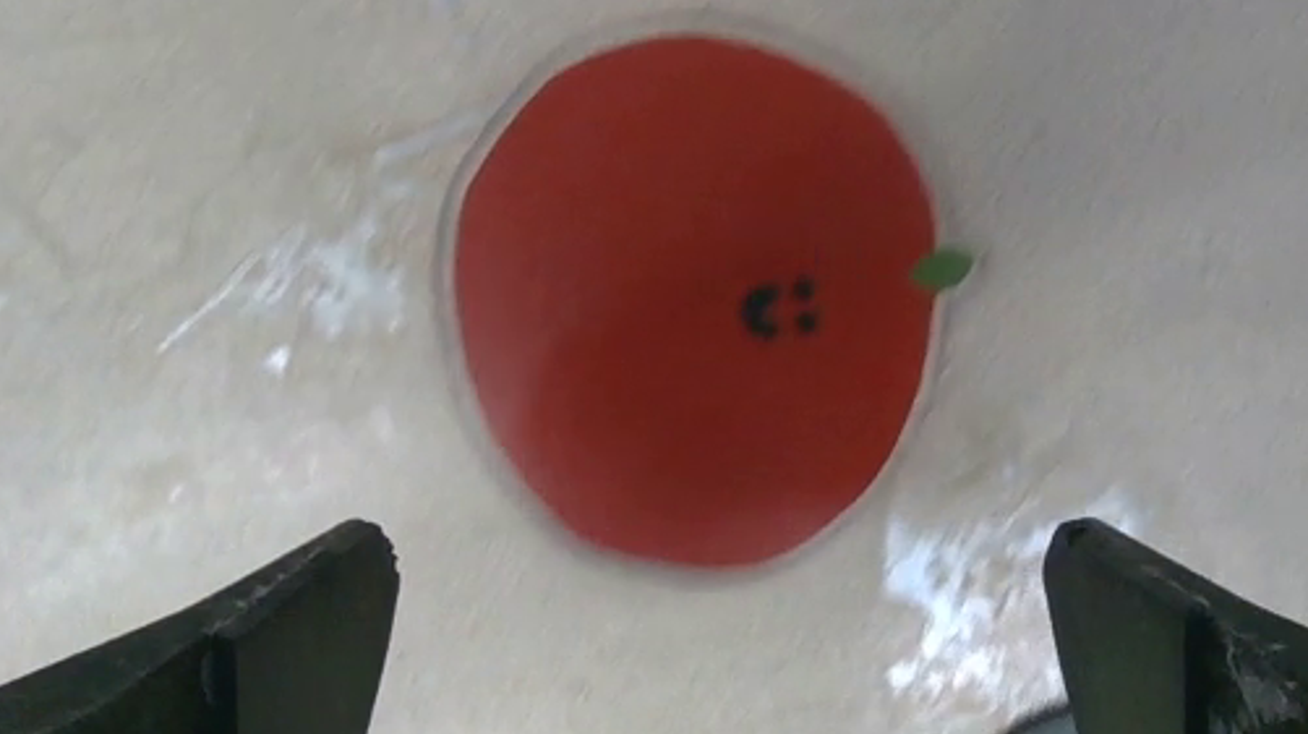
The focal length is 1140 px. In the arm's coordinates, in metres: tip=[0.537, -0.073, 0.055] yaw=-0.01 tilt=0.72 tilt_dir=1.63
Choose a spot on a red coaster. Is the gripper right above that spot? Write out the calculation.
Red coaster: at (698, 207)
Where the gripper would land: (737, 473)
Offset right in the picture ~ -0.005 m
Offset up in the picture ~ 0.043 m
Picture right, in the arm's axes = (cos(yaw), sin(yaw)) = (cos(-0.01), sin(-0.01)) = (1.000, -0.010)
Picture up, in the arm's axes = (-sin(yaw), cos(yaw)) = (0.010, 1.000)
Move = offset right * picture right + offset up * picture up = -0.005 * (1.000, -0.010) + 0.043 * (0.010, 1.000) = (-0.005, 0.043) m
Target = tip + move = (0.537, -0.073) + (-0.005, 0.043) = (0.532, -0.030) m
Length of the move = sqrt((-0.005)**2 + 0.043**2) = 0.043 m
Lined up (within 0.02 m)? 0.043 >= 0.02, so no
